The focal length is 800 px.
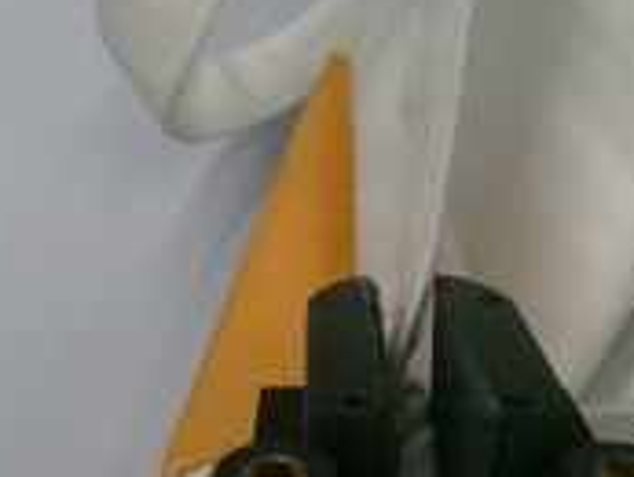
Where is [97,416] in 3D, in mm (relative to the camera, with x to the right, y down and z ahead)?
(-57, 46, 203)

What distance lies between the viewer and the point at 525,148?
0.154 metres

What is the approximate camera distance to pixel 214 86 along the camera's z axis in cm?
20.4

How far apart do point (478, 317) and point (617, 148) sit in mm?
66

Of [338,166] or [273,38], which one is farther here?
[273,38]

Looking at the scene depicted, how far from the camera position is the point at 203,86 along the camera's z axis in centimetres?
20.1

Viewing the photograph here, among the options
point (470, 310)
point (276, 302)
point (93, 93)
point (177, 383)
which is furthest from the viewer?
point (93, 93)

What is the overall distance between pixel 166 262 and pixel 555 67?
115 millimetres

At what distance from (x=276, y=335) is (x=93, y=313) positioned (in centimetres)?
10.7

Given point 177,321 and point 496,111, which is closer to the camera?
point 496,111

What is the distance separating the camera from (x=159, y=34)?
0.169 meters

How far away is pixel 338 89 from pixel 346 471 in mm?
110

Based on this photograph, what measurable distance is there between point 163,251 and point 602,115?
0.122 m

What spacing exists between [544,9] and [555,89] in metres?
0.016

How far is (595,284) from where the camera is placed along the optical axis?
14.0 centimetres

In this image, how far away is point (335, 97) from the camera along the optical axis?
0.173 metres

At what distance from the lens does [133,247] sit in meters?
0.223

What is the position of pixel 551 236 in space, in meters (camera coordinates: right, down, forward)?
(0.043, 0.000, 0.146)

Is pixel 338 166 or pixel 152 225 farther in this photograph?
pixel 152 225

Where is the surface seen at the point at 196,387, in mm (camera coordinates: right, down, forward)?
(-19, 24, 125)

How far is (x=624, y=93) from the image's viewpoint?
14.5cm

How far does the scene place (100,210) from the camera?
23.2cm

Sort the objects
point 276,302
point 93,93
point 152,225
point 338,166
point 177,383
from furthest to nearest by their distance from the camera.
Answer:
point 93,93
point 152,225
point 177,383
point 338,166
point 276,302
